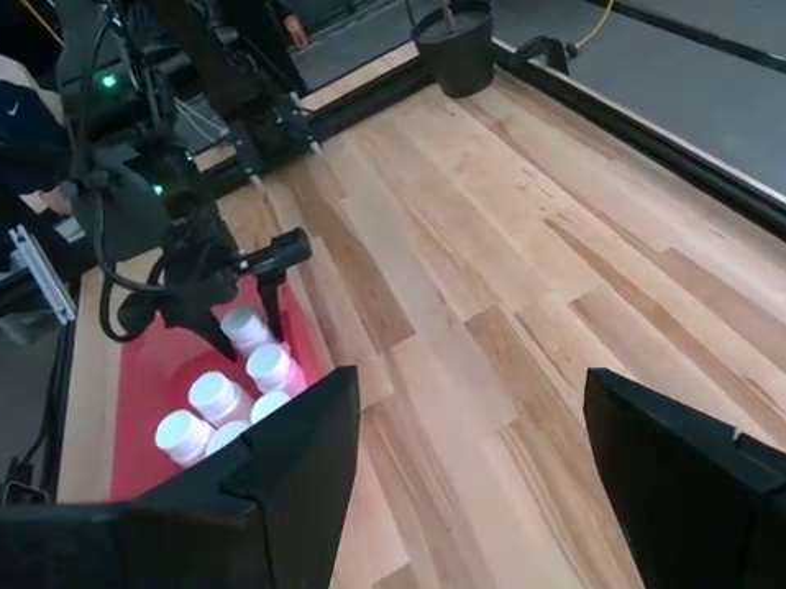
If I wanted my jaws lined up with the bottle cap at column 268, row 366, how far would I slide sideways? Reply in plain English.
Roughly 151 mm to the left.

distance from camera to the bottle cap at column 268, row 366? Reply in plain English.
463 mm, roughly.

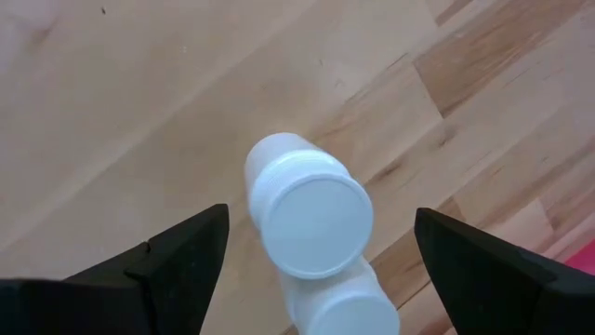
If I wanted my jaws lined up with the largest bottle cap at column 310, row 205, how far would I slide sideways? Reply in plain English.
Roughly 7 mm to the left.

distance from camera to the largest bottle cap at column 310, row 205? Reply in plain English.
87 mm, roughly.

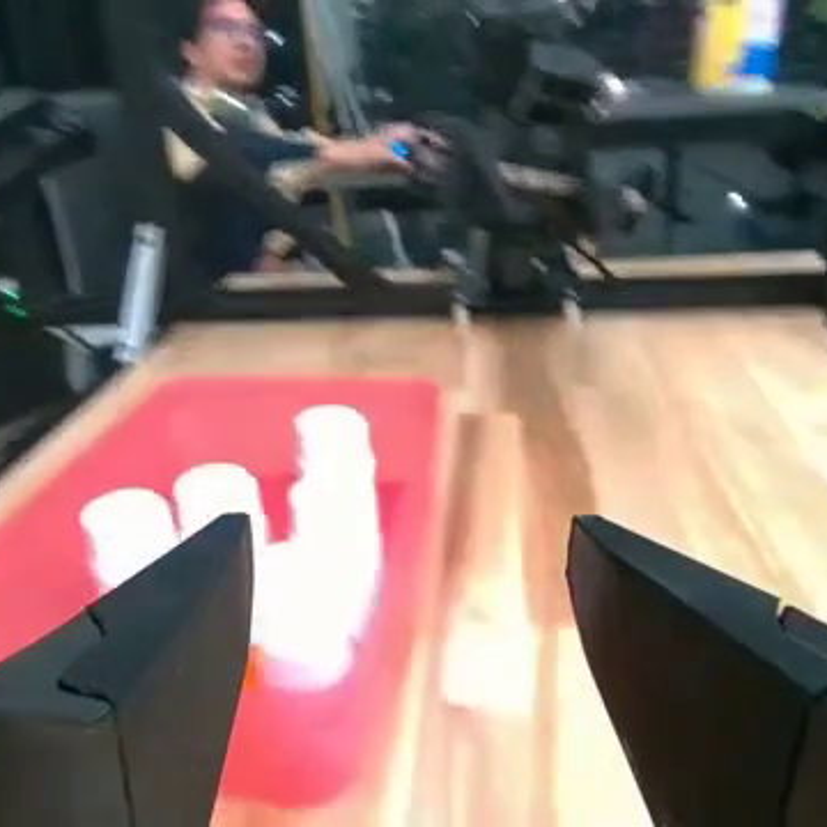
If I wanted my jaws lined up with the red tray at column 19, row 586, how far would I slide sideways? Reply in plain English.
Roughly 166 mm to the left.

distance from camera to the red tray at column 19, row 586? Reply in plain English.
346 mm, roughly.

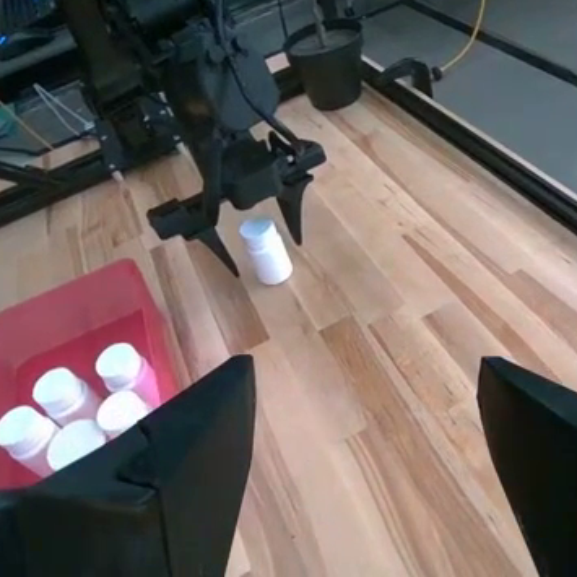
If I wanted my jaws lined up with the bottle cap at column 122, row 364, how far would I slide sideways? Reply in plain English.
Roughly 184 mm to the left.

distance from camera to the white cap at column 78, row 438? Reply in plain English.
411 mm, roughly.

